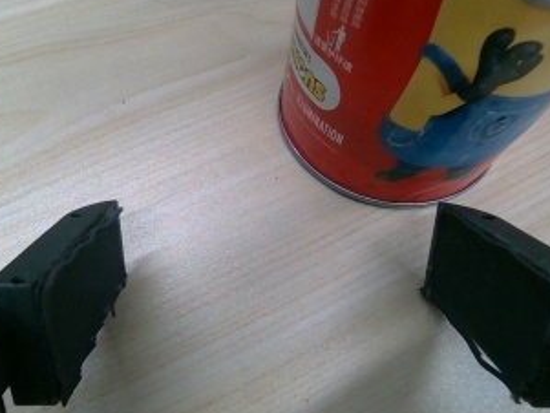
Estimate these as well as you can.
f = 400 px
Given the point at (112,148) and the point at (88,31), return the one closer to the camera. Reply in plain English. For the point at (112,148) versus the point at (88,31), closer to the camera is the point at (112,148).
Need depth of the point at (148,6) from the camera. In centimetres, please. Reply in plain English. The camera is separated from the point at (148,6) by 15.0 cm.
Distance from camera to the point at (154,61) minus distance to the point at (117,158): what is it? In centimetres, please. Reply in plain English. In this image, the point at (154,61) is behind the point at (117,158) by roughly 2.0 cm.
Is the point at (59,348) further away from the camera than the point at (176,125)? nope
